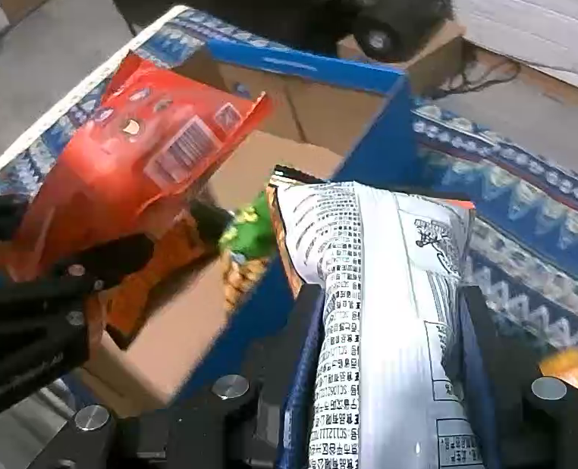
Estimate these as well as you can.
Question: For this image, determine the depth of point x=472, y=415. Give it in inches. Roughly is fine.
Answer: 3in

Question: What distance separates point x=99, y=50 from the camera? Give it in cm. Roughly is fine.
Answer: 151cm

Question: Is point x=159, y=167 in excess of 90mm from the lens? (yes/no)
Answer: yes

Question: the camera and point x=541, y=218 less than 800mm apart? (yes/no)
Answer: yes

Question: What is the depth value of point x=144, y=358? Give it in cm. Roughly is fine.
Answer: 37cm

